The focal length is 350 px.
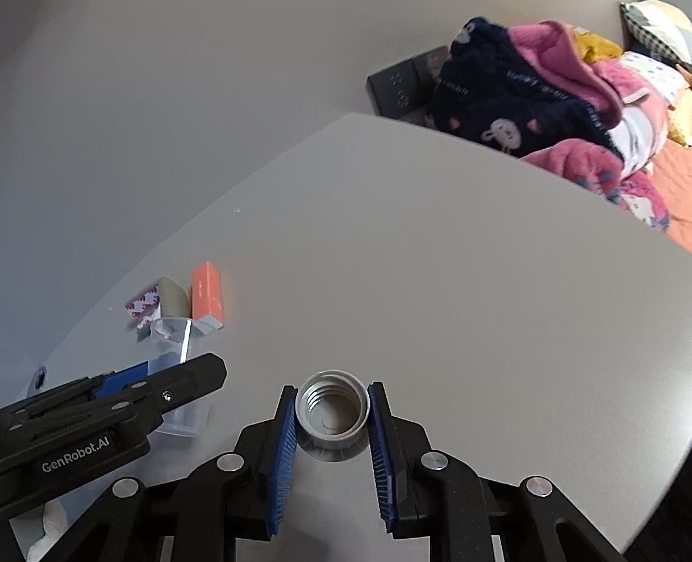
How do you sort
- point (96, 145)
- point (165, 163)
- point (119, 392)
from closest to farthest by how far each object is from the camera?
point (119, 392)
point (96, 145)
point (165, 163)

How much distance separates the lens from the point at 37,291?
1.019 feet

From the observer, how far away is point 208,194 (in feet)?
1.321

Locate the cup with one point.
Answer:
[177, 359]

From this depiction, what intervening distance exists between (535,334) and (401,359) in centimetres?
8.0

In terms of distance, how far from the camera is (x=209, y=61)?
317 millimetres

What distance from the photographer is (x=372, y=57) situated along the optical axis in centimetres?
42.4

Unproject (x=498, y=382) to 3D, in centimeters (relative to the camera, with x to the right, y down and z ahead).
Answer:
(8.2, 5.3, 16.9)

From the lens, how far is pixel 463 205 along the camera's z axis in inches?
10.34

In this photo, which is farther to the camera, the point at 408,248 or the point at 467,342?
the point at 408,248

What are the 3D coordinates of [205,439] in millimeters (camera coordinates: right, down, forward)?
(-93, 104, 202)

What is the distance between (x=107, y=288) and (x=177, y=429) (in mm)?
314

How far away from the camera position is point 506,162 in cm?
28.0

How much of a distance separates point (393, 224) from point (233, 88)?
260 millimetres

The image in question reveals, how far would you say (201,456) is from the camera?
194 mm

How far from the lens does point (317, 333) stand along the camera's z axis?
229 millimetres

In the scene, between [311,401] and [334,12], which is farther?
[334,12]

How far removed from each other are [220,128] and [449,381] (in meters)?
0.367

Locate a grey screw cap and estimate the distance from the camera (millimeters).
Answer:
(332,417), 122 millimeters
